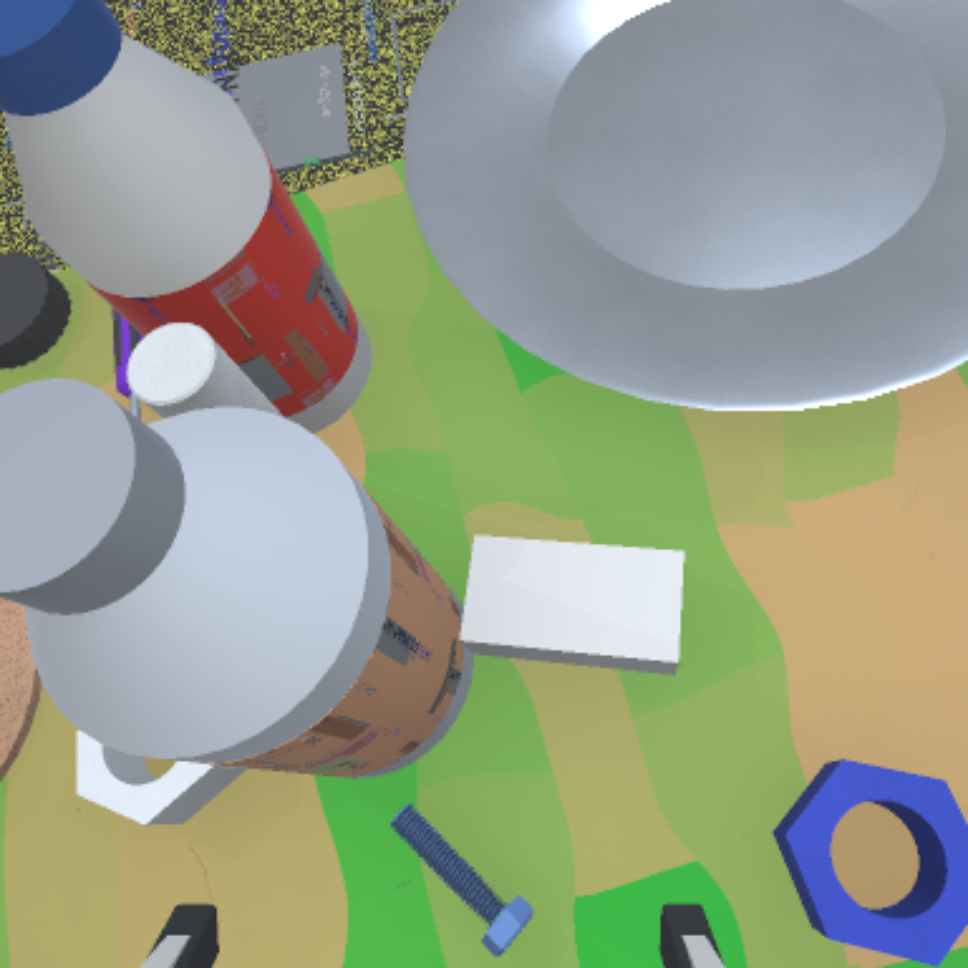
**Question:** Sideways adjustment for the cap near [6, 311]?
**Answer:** Left by 0.161 m

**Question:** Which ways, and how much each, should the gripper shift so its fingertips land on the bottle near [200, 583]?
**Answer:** Left by 0.032 m, up by 0.084 m, back by 0.034 m

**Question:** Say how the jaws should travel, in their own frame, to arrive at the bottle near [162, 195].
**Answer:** Left by 0.059 m, up by 0.150 m, forward by 0.033 m

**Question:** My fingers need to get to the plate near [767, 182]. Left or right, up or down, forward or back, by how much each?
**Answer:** Right by 0.102 m, up by 0.170 m, forward by 0.134 m

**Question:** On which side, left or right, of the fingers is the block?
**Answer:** Right

